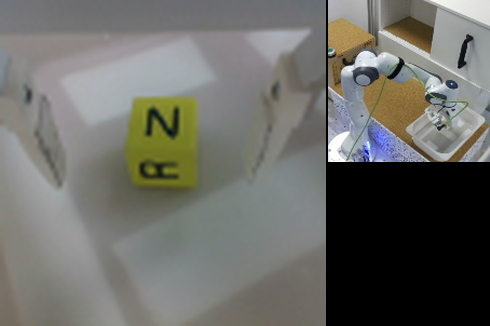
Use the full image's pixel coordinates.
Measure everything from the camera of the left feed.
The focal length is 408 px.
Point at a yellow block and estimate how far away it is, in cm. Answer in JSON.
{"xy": [161, 145], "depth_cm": 19.1}
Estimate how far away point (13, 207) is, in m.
0.217
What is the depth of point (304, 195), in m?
0.223
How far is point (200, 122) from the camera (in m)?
0.252
